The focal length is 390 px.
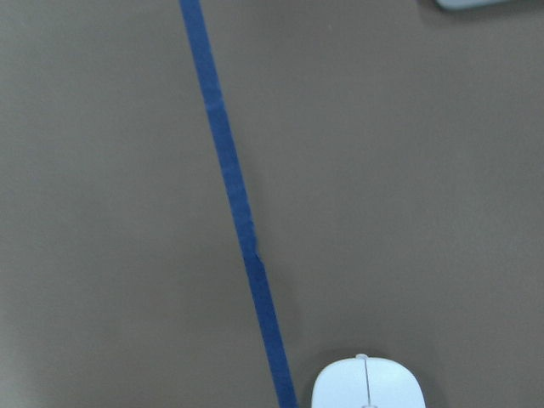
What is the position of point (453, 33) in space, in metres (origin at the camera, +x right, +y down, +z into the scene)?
(0.091, -0.086, 0.197)

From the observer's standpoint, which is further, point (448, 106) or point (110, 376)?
point (110, 376)

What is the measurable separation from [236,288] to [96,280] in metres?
0.077

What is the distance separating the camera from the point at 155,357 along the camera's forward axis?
219 millimetres

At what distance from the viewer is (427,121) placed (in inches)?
7.94

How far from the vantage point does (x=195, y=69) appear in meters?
0.204

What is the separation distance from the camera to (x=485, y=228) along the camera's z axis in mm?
206

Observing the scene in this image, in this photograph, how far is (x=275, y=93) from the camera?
203 mm

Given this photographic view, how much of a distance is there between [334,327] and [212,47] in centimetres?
16.1

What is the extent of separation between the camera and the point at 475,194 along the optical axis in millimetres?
204

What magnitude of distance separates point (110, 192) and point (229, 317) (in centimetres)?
9.3

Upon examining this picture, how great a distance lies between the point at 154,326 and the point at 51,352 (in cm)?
6.1

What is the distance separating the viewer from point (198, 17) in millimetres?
202

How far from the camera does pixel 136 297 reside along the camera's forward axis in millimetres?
216

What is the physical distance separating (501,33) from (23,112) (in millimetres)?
250

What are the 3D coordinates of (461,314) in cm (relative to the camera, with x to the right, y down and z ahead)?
(10.1, 5.8, 21.0)

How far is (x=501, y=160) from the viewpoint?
0.202 meters

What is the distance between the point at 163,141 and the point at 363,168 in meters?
0.106

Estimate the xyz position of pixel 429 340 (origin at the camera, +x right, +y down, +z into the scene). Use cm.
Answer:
(8.5, 7.2, 21.2)
